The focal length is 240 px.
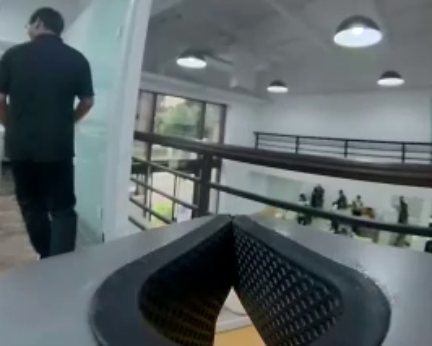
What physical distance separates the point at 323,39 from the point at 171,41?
3.233 meters

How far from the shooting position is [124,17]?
59.41 inches

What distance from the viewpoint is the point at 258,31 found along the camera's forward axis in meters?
4.385

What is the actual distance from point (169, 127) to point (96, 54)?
3.769m

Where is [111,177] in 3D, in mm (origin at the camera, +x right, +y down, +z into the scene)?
(-734, 57, 1712)

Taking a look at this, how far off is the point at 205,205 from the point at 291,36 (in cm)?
451.6

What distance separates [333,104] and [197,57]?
3.798 m

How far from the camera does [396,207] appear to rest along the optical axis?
17.149ft

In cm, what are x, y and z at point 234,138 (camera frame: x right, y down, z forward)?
(50.6, -90.7, 665.2)

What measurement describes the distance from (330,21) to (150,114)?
415.1 cm

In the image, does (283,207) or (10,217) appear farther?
(10,217)

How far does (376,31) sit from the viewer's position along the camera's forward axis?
182.9 centimetres

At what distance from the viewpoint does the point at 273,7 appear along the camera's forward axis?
3331 mm

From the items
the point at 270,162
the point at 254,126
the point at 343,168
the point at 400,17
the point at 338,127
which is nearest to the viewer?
the point at 343,168

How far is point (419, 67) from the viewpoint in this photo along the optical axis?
3.973 meters

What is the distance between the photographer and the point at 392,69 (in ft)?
14.328

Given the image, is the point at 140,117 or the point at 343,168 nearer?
the point at 343,168

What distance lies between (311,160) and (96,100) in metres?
1.653

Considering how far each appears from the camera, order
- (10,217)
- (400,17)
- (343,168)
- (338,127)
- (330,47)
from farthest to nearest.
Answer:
1. (338,127)
2. (330,47)
3. (400,17)
4. (10,217)
5. (343,168)

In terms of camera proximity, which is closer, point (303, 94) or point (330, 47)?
point (330, 47)

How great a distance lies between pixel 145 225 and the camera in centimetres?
203.0

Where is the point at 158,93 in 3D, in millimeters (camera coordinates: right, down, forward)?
(-1281, -1690, 5110)

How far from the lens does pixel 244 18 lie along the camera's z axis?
390.8cm
